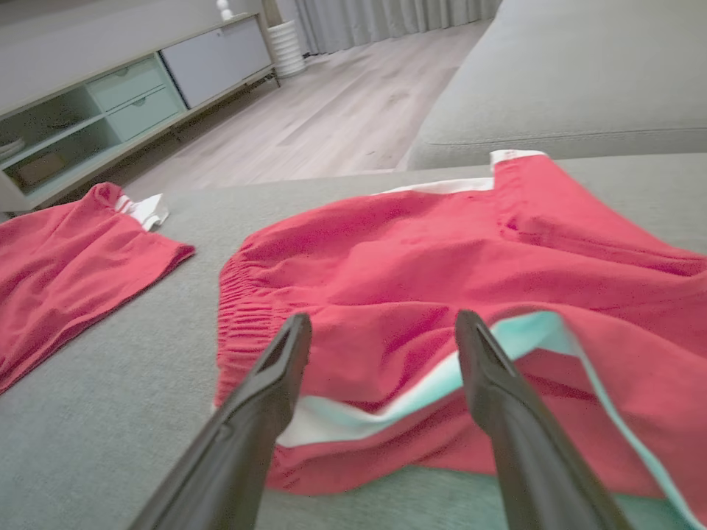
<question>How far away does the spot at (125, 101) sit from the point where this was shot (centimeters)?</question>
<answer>191.8</answer>
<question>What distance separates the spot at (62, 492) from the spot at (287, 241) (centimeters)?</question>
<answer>19.3</answer>
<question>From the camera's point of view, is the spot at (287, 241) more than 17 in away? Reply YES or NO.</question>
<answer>NO.</answer>
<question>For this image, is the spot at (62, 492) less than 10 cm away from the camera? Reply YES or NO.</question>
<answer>NO.</answer>
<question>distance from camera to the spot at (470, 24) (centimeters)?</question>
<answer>289.6</answer>
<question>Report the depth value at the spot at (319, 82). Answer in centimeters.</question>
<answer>267.2</answer>
